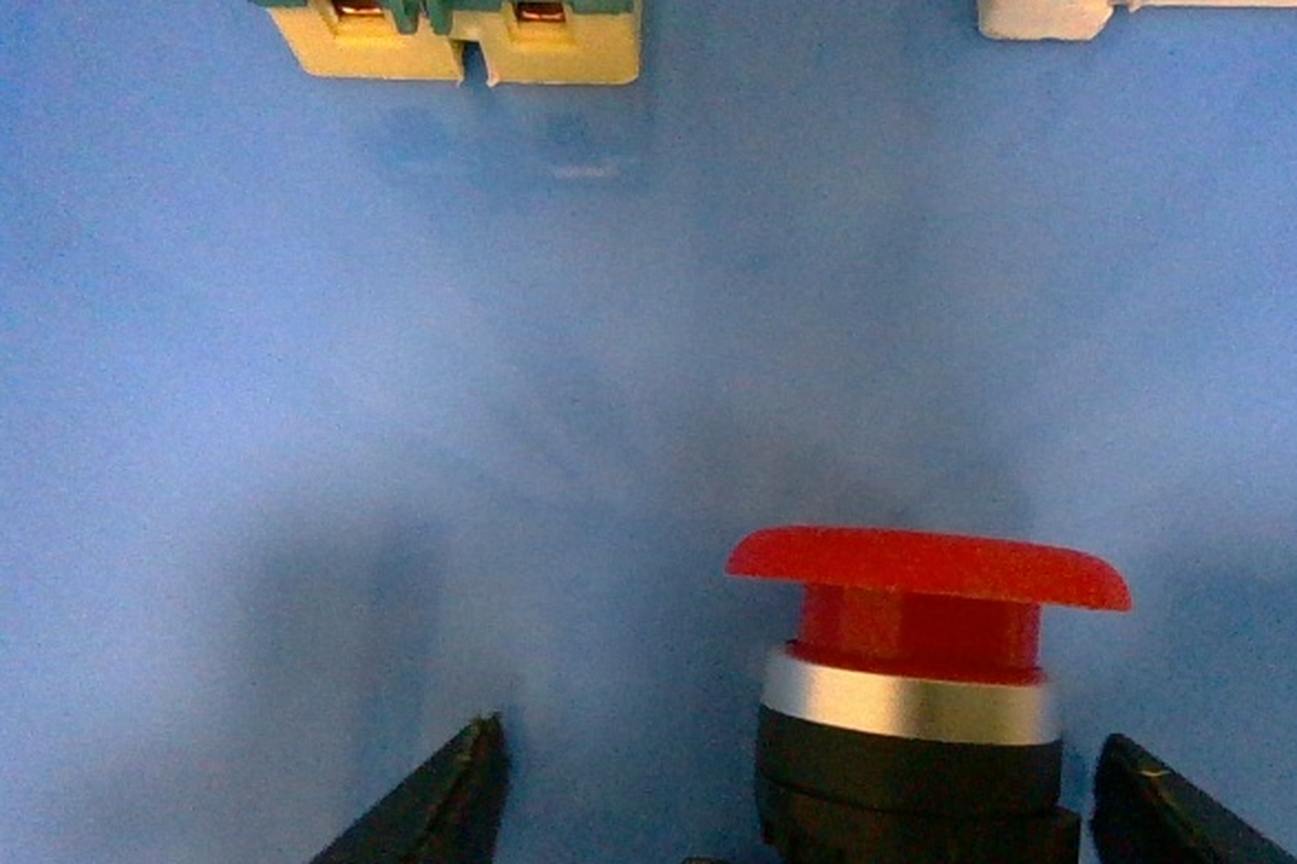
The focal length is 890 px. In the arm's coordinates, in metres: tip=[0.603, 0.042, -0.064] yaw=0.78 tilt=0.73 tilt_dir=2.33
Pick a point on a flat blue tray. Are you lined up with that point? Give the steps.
Flat blue tray: at (332, 398)
Where the gripper would land if it went straight down: (783, 728)
Offset right in the picture ~ -0.057 m
Offset up in the picture ~ 0.041 m
Picture right, in the arm's axes = (cos(yaw), sin(yaw)) = (cos(0.78), sin(0.78)) = (0.711, 0.703)
Picture up, in the arm's axes = (-sin(yaw), cos(yaw)) = (-0.703, 0.711)
Move = offset right * picture right + offset up * picture up = -0.057 * (0.711, 0.703) + 0.041 * (-0.703, 0.711) = (-0.069, -0.011) m
Goal = tip + move = (0.603, 0.042) + (-0.069, -0.011) = (0.534, 0.031) m
Length of the move = sqrt((-0.069)**2 + (-0.011)**2) = 0.070 m
Lined up (within 0.02 m)? 0.070 >= 0.02, so no
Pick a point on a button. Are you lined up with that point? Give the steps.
Button: at (929, 664)
Where the gripper would land if it went straight down: (783, 728)
Offset right in the picture ~ 0.012 m
Offset up in the picture ~ 0.006 m
Picture right, in the arm's axes = (cos(yaw), sin(yaw)) = (cos(0.78), sin(0.78)) = (0.711, 0.703)
Picture up, in the arm's axes = (-sin(yaw), cos(yaw)) = (-0.703, 0.711)
Move = offset right * picture right + offset up * picture up = 0.012 * (0.711, 0.703) + 0.006 * (-0.703, 0.711) = (0.004, 0.013) m
Goal = tip + move = (0.603, 0.042) + (0.004, 0.013) = (0.607, 0.055) m
Length of the move = sqrt(0.004**2 + 0.013**2) = 0.014 m
Lined up (within 0.02 m)? 0.014 < 0.02, so yes
